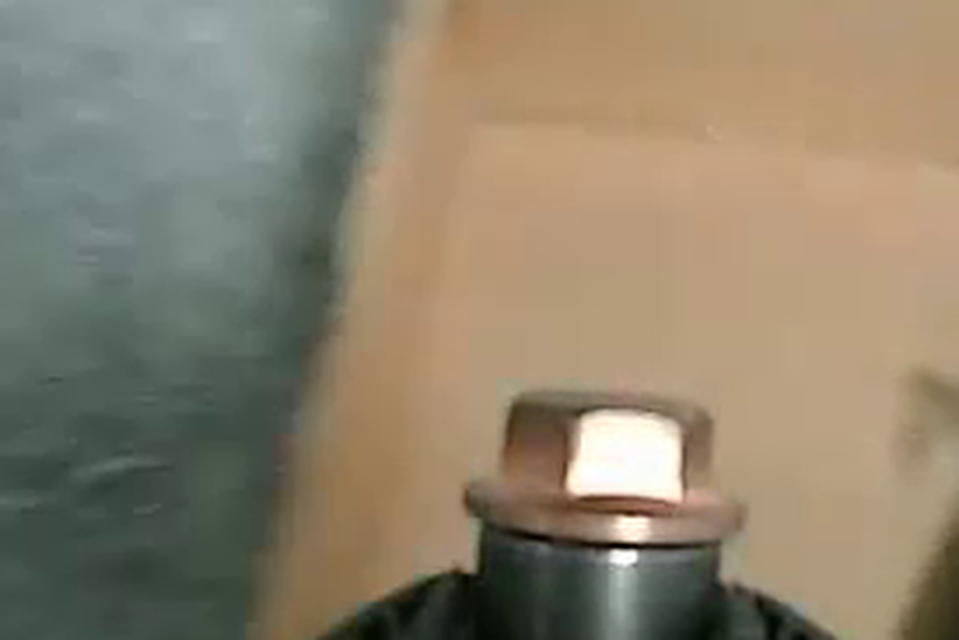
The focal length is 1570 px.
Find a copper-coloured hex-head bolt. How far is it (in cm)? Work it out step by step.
Location: (593, 463)
Edges: (603, 393), (603, 543)
Size in pixels = 543 - 393 = 150 px
Physical size ≈ 1.2 cm
Depth = focal length · physical size / size in pixels = 1570 · 1.2 / 150 = 12.6 cm
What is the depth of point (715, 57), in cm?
29.6
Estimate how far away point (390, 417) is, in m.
0.270
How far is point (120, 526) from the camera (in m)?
0.269
